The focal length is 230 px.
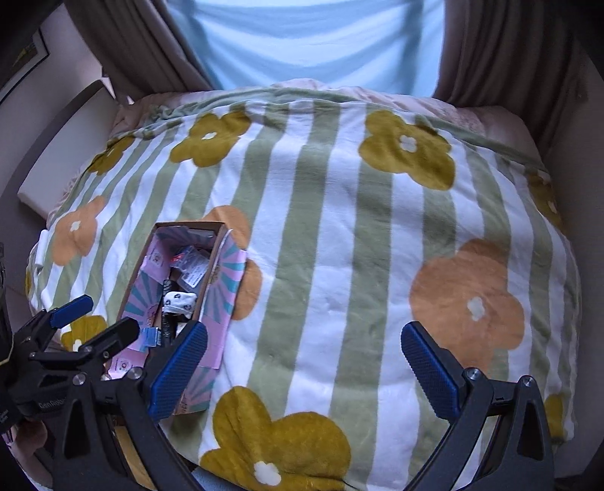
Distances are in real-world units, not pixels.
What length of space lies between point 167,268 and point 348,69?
3.258ft

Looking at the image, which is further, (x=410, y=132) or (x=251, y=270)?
(x=410, y=132)

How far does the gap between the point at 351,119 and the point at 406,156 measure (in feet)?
0.621

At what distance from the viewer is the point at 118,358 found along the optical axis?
284 mm

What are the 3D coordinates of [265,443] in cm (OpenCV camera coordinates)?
(-5.5, 27.9, 26.3)

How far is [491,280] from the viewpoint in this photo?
345 mm

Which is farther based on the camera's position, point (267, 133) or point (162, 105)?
point (162, 105)

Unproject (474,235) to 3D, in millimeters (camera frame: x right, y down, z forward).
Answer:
(341, -45, 365)

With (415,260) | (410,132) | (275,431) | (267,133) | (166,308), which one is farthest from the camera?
(267,133)

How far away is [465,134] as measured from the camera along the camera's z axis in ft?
1.586

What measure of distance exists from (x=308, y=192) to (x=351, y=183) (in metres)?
0.093

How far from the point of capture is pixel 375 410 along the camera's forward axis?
284mm

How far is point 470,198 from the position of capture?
38.8cm

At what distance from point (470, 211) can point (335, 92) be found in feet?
1.648

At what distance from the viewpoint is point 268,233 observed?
462 millimetres

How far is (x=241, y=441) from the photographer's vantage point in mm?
270

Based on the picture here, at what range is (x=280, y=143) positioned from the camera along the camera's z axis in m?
0.519

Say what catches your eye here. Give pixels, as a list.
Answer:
- box (215, 242)
